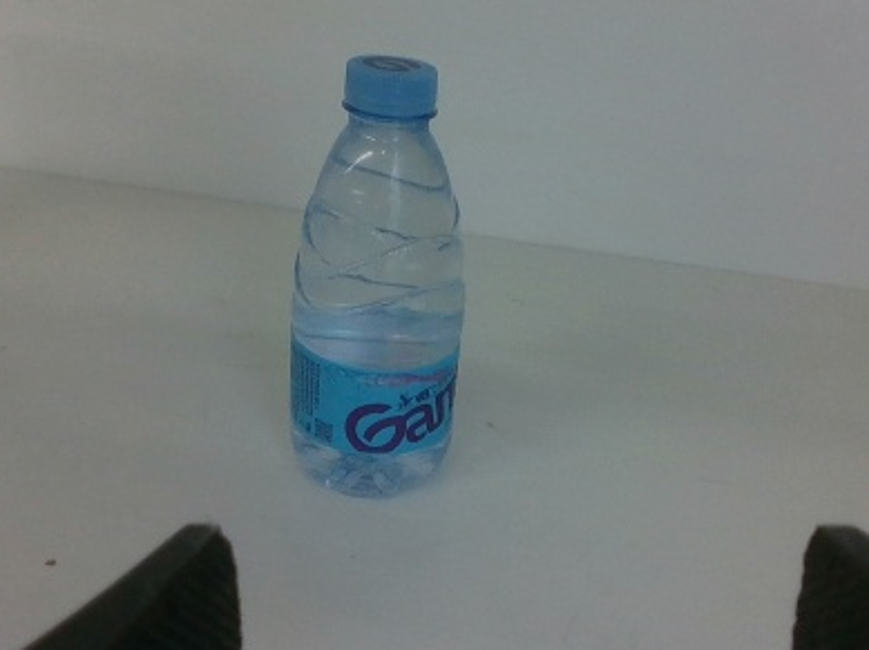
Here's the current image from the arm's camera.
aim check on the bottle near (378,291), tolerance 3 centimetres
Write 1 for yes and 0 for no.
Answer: 0
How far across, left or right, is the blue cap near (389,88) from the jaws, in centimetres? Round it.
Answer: 4 centimetres to the left, roughly.
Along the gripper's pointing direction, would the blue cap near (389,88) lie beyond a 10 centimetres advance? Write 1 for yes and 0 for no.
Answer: 1
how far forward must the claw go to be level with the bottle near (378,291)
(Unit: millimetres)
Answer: 245 millimetres from the fingertips.
